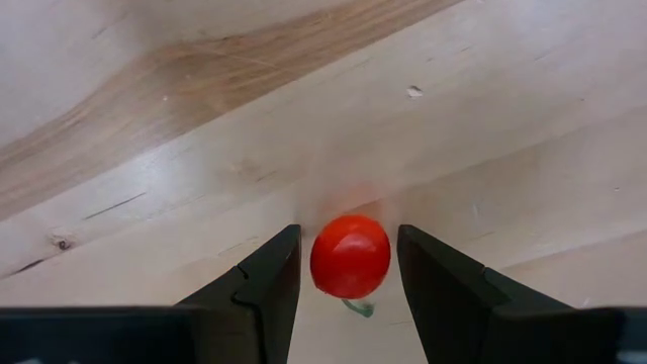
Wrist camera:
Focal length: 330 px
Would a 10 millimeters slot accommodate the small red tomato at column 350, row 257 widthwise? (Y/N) N.
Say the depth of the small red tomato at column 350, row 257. 3.7 inches.
